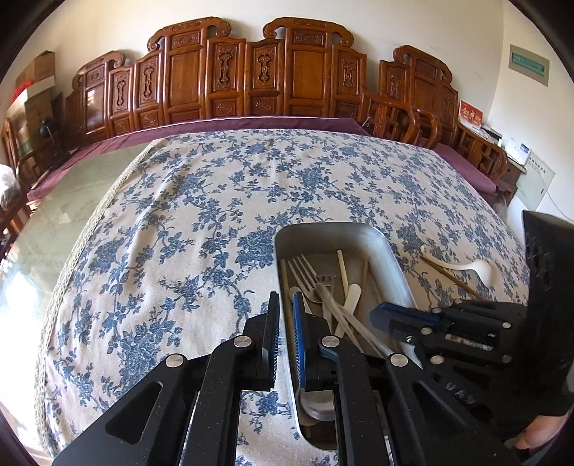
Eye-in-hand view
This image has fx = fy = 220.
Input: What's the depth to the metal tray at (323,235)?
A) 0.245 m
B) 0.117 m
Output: A) 0.245 m
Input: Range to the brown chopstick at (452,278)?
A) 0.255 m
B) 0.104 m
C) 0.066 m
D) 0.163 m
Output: A) 0.255 m
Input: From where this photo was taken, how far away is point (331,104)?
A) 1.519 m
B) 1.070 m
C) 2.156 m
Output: B) 1.070 m
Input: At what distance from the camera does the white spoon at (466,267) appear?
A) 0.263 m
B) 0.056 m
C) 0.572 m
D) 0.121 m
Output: A) 0.263 m
